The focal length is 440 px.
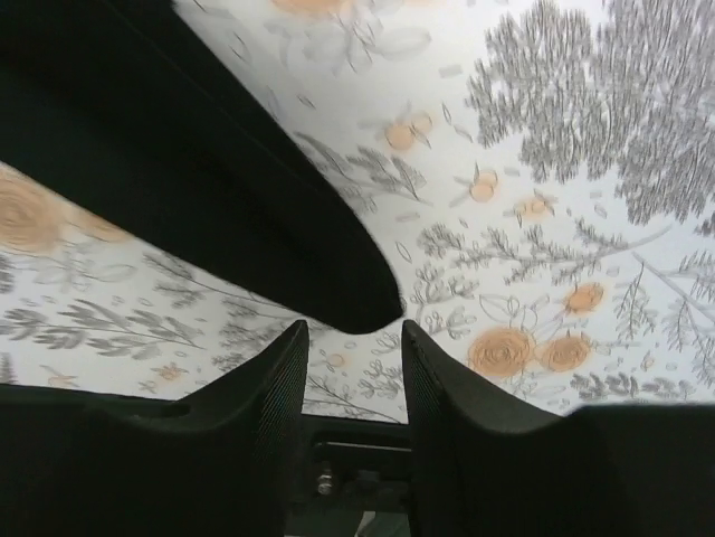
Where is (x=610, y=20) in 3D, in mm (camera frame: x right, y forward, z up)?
(102, 175, 102)

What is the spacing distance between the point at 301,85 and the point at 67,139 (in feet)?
0.323

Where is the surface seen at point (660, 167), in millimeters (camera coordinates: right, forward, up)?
(144, 207, 51)

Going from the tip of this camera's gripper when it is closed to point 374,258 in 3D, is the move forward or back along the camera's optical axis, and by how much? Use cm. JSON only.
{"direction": "forward", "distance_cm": 7.2}

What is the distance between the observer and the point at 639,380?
0.277 meters

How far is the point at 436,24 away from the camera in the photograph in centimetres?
17.2

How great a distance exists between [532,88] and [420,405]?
15.1 cm

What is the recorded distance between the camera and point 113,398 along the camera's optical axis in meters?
0.258

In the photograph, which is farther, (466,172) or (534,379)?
(534,379)

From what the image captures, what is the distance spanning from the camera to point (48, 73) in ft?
0.543

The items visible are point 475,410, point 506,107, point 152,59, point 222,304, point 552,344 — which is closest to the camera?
point 475,410

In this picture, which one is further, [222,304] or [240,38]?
[222,304]

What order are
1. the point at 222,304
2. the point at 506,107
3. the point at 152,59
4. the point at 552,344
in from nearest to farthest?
1. the point at 152,59
2. the point at 506,107
3. the point at 222,304
4. the point at 552,344

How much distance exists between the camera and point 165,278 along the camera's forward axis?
0.723 feet

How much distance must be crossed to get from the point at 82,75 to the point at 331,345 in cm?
16.9

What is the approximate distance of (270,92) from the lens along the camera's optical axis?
0.594 feet

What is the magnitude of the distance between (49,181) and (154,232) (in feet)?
0.157

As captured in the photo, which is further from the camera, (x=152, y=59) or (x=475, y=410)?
(x=152, y=59)

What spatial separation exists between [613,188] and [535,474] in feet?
0.679

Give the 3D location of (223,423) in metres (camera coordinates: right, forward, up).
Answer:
(-0.019, 0.064, -0.022)

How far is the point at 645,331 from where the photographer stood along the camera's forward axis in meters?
0.257

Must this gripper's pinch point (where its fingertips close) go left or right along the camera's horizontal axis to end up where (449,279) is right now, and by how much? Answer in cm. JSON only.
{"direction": "right", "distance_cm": 5.0}

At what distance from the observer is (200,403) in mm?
79

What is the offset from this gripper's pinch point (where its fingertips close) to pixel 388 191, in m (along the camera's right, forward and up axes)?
(0.016, 0.056, 0.057)

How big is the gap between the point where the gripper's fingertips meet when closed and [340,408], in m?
0.140

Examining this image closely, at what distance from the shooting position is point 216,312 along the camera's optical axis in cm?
23.3

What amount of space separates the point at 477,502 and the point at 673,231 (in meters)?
0.226
